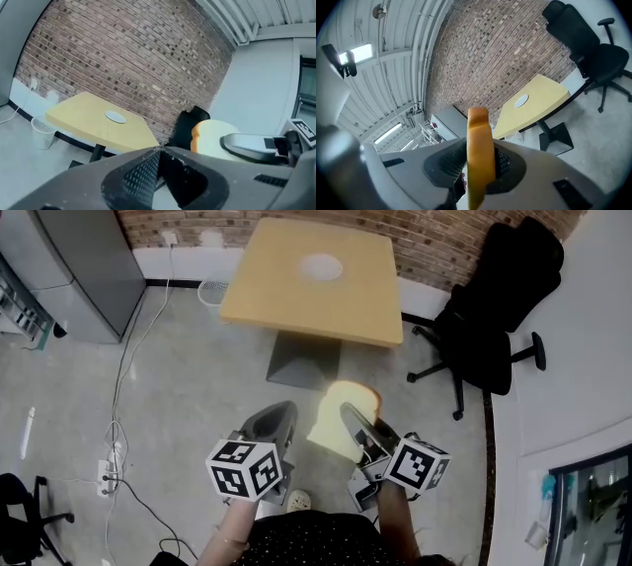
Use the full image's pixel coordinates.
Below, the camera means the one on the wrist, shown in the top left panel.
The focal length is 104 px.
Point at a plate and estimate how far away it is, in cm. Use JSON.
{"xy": [115, 118], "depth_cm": 67.3}
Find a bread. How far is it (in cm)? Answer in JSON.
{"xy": [211, 136], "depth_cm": 15.2}
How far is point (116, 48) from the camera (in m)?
1.065
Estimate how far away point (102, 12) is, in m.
0.925
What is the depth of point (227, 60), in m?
1.749
